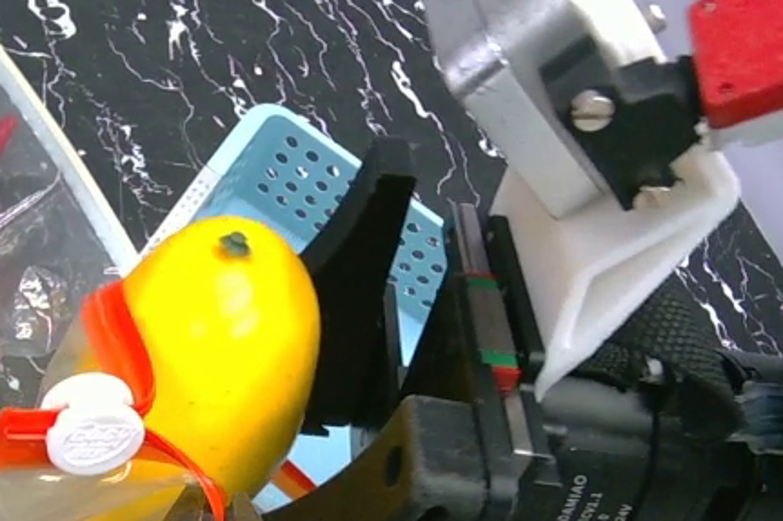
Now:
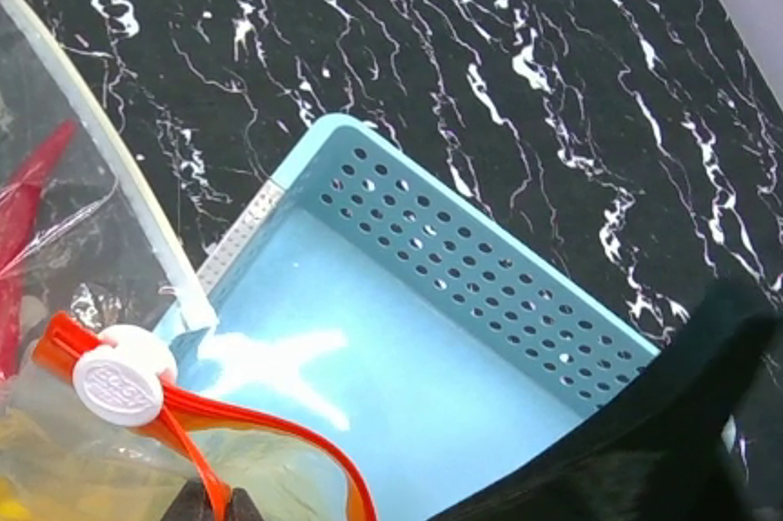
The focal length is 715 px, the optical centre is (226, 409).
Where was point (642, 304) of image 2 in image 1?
hidden
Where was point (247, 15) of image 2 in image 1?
[181, 17]
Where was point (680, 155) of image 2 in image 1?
hidden
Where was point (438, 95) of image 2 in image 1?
[365, 90]
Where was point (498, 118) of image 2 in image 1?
[423, 112]
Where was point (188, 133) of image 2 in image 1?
[127, 129]
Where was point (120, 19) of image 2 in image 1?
[57, 21]
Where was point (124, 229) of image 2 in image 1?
[68, 217]
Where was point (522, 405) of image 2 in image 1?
hidden
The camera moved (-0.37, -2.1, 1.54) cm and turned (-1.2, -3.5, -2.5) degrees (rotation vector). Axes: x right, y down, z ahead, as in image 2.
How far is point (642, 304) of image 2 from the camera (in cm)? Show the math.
In image 1: hidden, so can't triangulate
Depth by eye: about 51.6 cm
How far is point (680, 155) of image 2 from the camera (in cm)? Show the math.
In image 1: hidden, so can't triangulate
Depth by eye: about 56.4 cm
